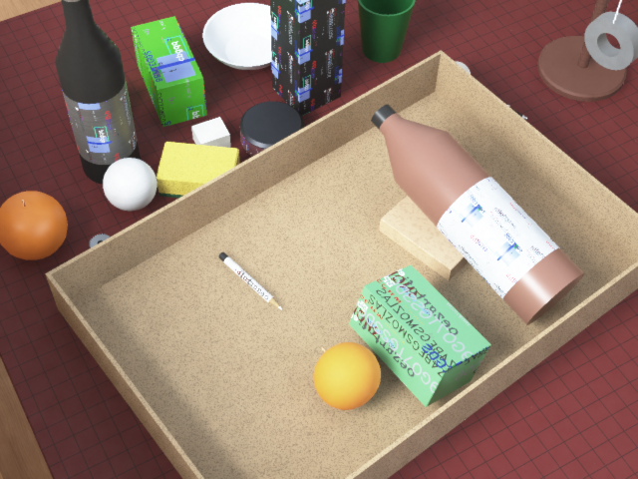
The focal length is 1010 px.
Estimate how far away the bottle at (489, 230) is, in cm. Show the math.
Physical size ≈ 31.4 cm
Opposite edges: (376, 112), (557, 301)
Size in the image = √((557 − 376)² + (301 − 112)²) = 262 px
Distance = focal length × physical size / size in the image = 1010 × 31.4 / 262 = 121.0 cm
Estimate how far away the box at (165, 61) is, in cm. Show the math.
Physical size ≈ 14.4 cm
Opposite edges: (150, 22), (189, 119)
Size in the image = √((189 − 150)² + (119 − 22)²) = 105 px
Distance = focal length × physical size / size in the image = 1010 × 14.4 / 105 = 138.5 cm
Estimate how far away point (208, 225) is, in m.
1.271
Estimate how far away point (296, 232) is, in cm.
126.7
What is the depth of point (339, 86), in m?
1.389
